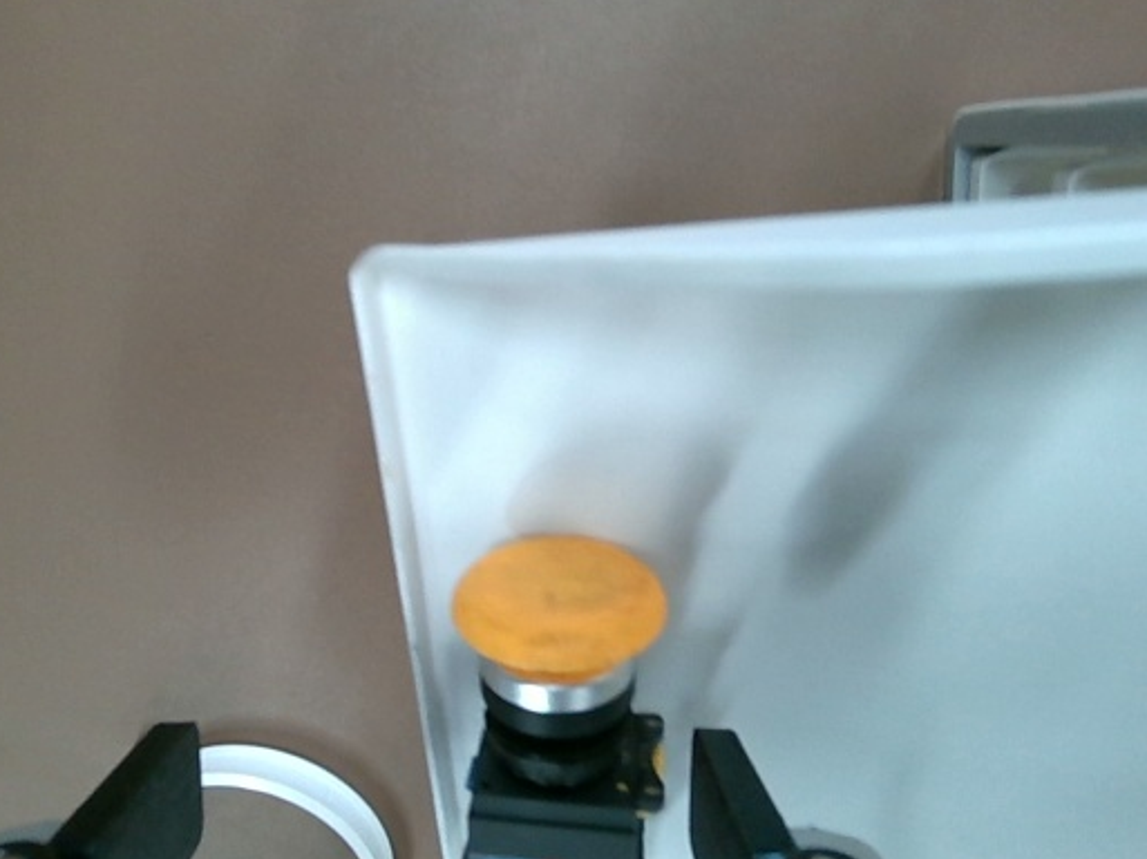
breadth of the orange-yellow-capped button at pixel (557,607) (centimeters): 3.7
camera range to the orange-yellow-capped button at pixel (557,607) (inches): 5.9
